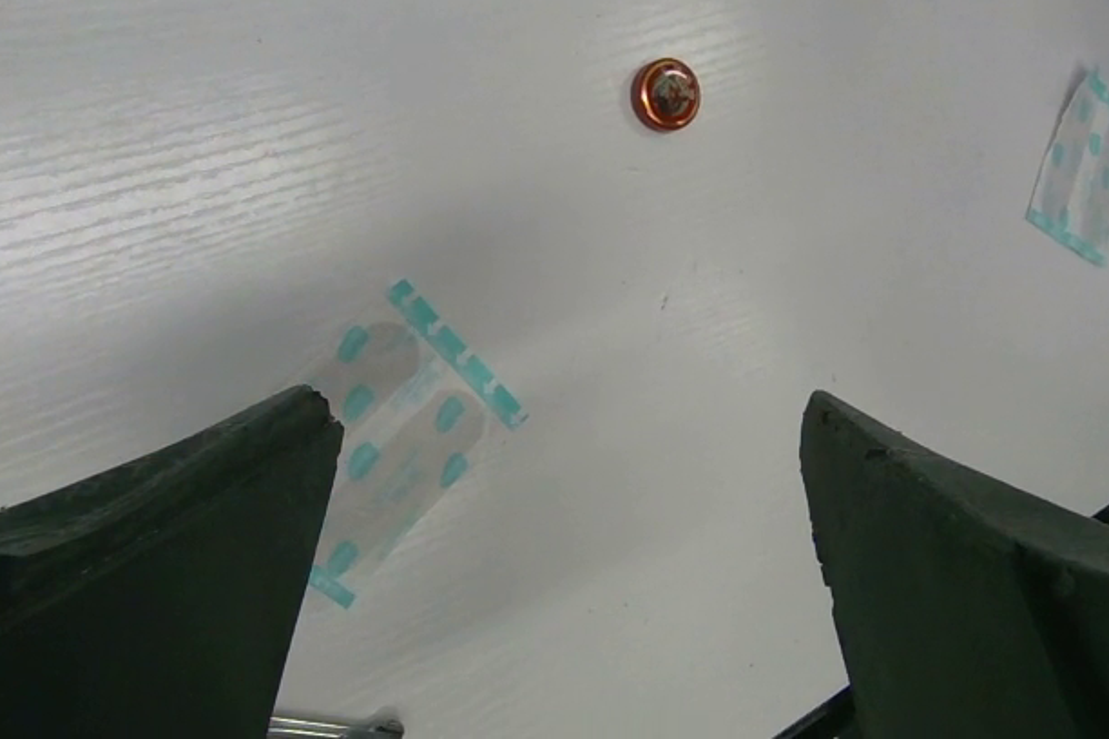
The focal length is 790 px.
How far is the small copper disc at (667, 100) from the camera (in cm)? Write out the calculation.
Physical size ≈ 2.5 cm
Edge pixels: (657, 60), (674, 128)
Size in pixels = √((674 − 657)² + (128 − 60)²) = 70 px
Distance from the camera = focal length × physical size / size in pixels = 790 × 2.5 / 70 = 28.2 cm
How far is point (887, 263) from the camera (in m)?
0.34
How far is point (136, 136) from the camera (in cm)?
22.1
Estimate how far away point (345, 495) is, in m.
0.25
